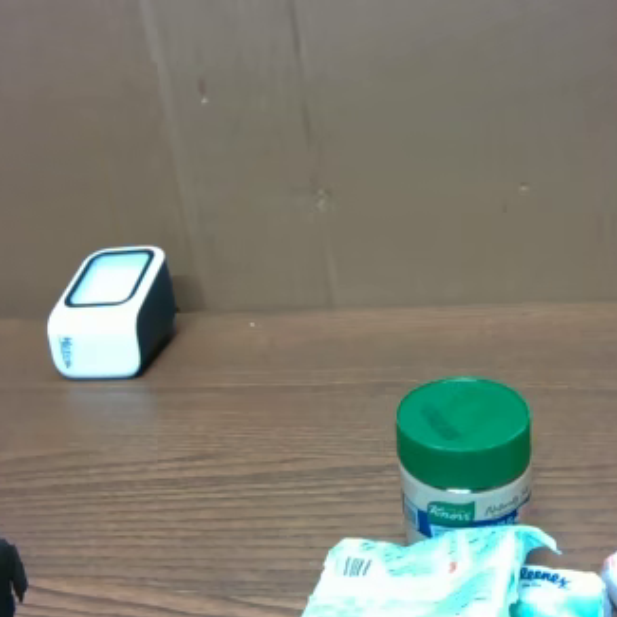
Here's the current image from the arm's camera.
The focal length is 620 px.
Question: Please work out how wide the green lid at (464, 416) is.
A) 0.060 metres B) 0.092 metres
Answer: A

